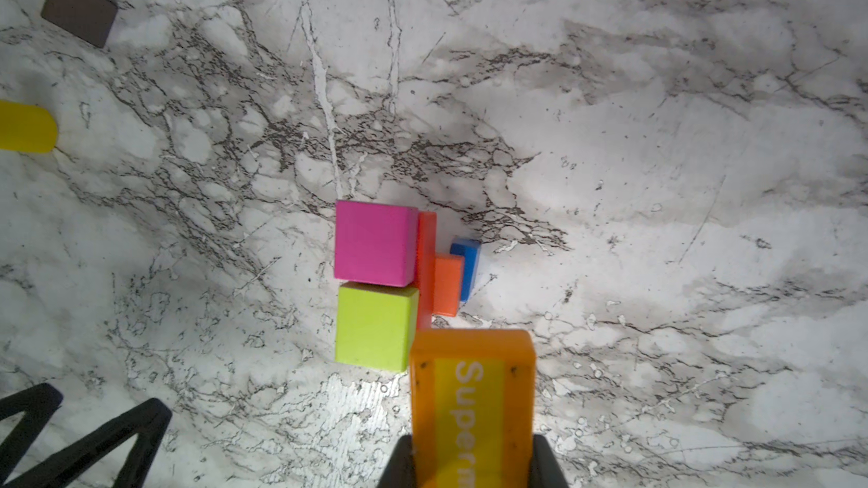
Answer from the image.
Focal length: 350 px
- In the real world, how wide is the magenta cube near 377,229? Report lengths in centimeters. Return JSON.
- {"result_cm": 3.1}
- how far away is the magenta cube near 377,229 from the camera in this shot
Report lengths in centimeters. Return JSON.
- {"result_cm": 13.3}
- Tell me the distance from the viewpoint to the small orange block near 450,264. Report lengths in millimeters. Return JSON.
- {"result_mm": 181}
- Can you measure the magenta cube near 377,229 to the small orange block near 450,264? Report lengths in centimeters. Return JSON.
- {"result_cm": 5.5}
